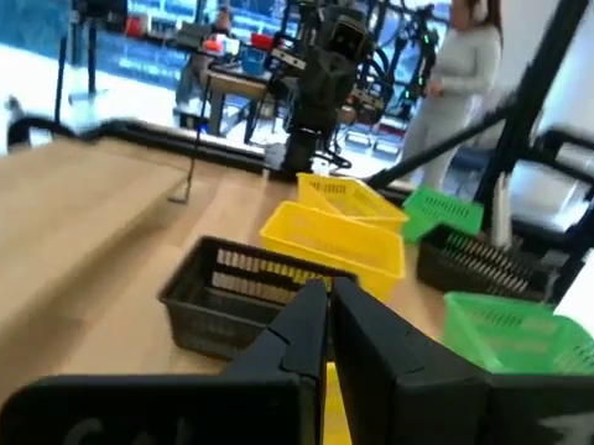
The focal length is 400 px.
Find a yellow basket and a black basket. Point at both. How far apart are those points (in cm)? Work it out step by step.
Yellow basket: at (308, 234), depth ~ 50.1 cm
Black basket: at (482, 273), depth ~ 50.4 cm
Difference in the image plane ~ 22.5 cm
Depth difference = 50.4 - 50.1 = 0.3 cm
Distance = sqrt(difference in the image plane**2 + depth difference**2) = sqrt(22.5**2 + 0.3**2) = 22.5 cm
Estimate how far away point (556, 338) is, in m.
0.42
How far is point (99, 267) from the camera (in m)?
0.39
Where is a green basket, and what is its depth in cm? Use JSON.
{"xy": [506, 334], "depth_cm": 41.4}
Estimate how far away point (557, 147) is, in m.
0.77
